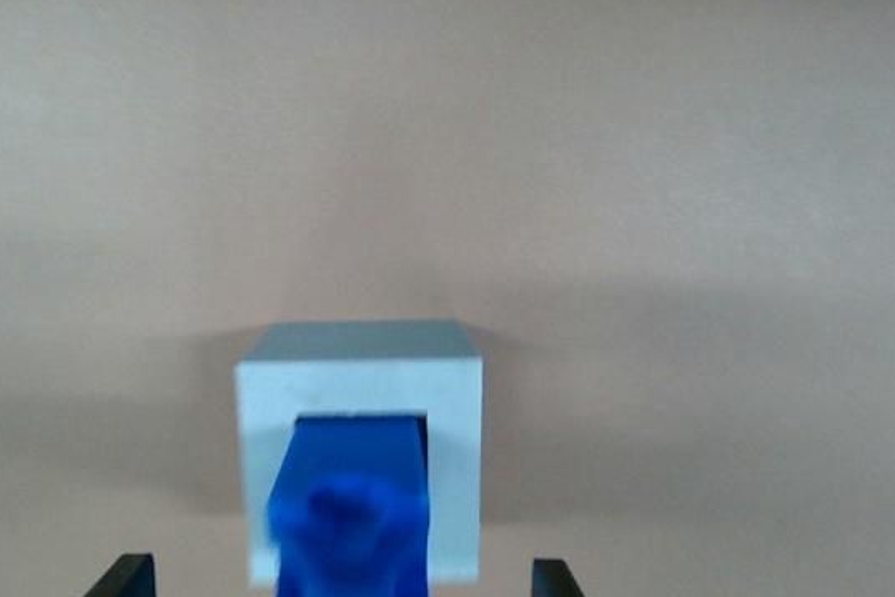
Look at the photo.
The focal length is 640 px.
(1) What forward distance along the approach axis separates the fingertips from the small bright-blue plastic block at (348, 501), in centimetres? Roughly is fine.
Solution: 3 cm
